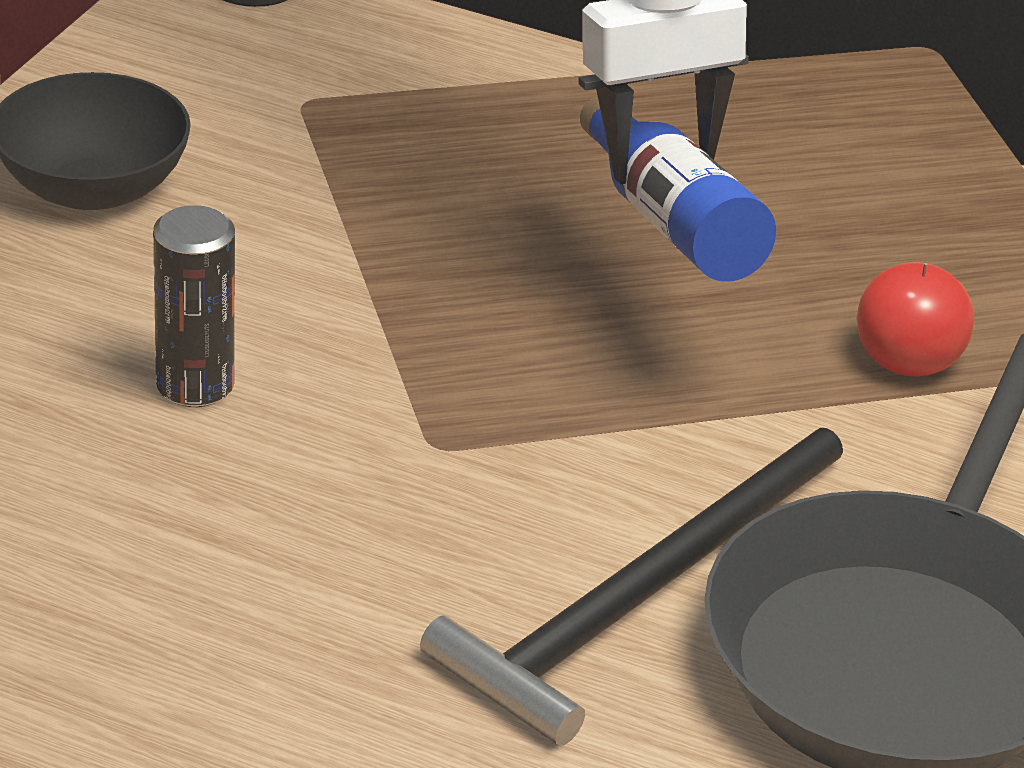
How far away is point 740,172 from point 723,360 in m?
0.24

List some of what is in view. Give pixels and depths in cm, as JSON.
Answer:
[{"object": "bottle", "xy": [690, 198], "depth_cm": 181.9}, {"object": "bowl", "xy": [92, 138], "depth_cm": 210.4}]

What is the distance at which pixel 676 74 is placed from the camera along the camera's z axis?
187.1cm

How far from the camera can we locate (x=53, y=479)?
1.80 meters

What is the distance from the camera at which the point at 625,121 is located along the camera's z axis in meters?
1.86

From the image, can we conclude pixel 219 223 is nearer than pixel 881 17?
Yes

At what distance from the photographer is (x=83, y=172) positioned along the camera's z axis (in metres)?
2.08

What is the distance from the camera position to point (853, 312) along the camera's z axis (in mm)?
2006

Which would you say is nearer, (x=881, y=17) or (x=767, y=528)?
(x=767, y=528)

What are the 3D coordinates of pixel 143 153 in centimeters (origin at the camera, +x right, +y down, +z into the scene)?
(-27.8, -17.4, 209.2)

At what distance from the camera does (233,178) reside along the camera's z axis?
82.38 inches

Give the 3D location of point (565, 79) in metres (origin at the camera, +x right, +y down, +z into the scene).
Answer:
(0.043, -0.246, 2.236)

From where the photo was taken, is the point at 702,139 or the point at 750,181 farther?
the point at 750,181

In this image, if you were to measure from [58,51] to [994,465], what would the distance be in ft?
2.82

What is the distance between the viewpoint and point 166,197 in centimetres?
206.7

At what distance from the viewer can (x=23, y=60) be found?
3490 millimetres

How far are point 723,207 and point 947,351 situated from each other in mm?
219

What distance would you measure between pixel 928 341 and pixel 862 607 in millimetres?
239
